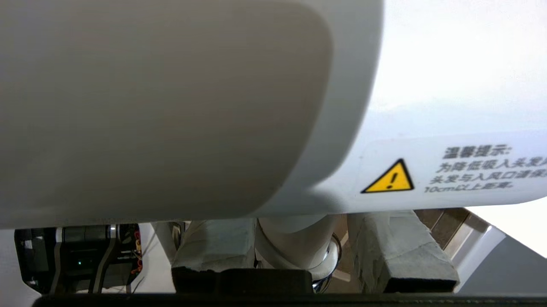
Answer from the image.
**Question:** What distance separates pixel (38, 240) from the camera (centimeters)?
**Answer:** 74.5 cm

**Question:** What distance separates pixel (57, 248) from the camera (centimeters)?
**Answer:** 75.4 cm

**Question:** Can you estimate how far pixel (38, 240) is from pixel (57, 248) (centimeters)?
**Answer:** 5.3 cm

